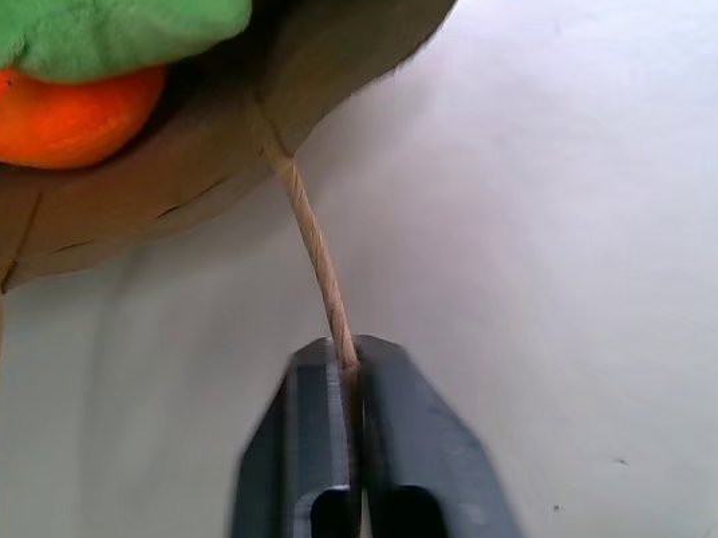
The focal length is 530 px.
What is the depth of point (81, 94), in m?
0.135
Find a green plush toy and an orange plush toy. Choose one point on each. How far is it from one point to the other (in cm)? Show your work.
Green plush toy: at (56, 35), depth ~ 12.0 cm
Orange plush toy: at (18, 119), depth ~ 13.6 cm
Difference in the image plane ~ 2.2 cm
Depth difference = 13.6 - 12.0 = 1.6 cm
Total distance = sqrt(difference in the image plane**2 + depth difference**2) = sqrt(2.2**2 + 1.6**2) = 2.7 cm
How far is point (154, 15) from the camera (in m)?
0.120
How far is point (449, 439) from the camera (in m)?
0.068
